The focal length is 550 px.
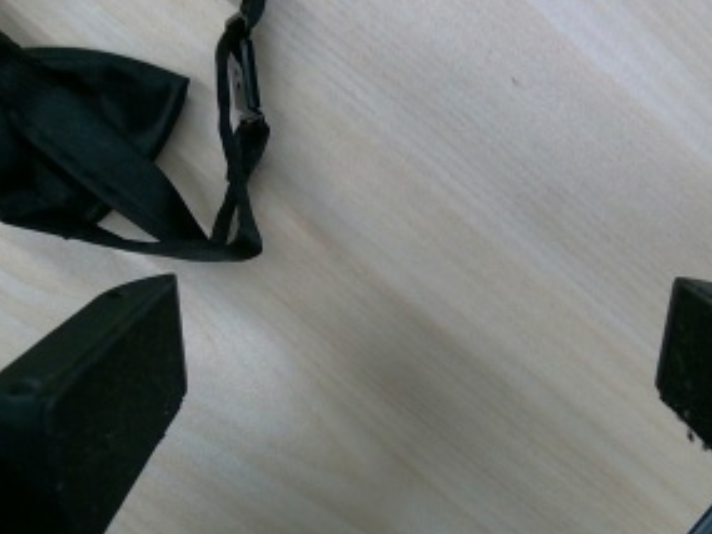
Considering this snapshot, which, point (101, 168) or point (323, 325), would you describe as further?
point (323, 325)

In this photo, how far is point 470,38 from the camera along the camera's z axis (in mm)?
144

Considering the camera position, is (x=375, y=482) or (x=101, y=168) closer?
(x=101, y=168)

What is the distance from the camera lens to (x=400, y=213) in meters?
0.15

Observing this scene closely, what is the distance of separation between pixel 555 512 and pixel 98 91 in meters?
0.17

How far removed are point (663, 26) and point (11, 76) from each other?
0.17 metres

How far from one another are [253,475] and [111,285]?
0.215ft

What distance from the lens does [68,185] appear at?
0.437ft

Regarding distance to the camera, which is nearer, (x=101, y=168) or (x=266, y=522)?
(x=101, y=168)

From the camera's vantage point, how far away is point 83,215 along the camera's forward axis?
0.14 metres

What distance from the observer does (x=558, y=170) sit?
147 millimetres

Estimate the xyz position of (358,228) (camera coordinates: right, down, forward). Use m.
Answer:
(0.001, -0.011, 0.148)

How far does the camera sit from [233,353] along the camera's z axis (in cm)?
15.1

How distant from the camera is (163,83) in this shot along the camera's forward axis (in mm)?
138

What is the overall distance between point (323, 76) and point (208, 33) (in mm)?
32

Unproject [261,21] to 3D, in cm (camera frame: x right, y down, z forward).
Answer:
(-2.5, -6.5, 14.3)

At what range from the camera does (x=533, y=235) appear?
14.9 cm

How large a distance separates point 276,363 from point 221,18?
0.09 meters

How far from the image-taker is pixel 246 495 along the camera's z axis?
154mm

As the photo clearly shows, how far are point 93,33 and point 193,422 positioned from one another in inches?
4.23

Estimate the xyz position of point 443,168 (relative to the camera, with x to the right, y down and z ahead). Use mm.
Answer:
(24, -27, 147)
